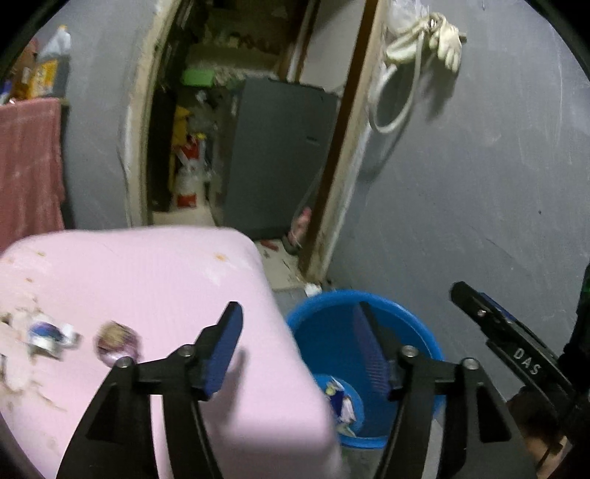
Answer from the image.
Query: Check which of the spot at column 273, row 224 and the spot at column 224, row 276 is farther from the camera.
Result: The spot at column 273, row 224.
Query: Could you estimate how far the spot at column 422, row 163 is from the camera? [mm]
Result: 619 millimetres.
Query: Please report the distance between the lens and the spot at column 239, row 139. [mm]
Result: 888 millimetres.
Query: Given the spot at column 389, row 123 and the spot at column 187, row 190, return the one farther from the camera.
Result: The spot at column 187, row 190.
Query: Camera distance of the spot at column 180, row 366? [mm]
Result: 66 millimetres.
Query: Now find how far the spot at column 422, row 163 is from the spot at column 224, row 276. [mm]
Result: 695 millimetres.
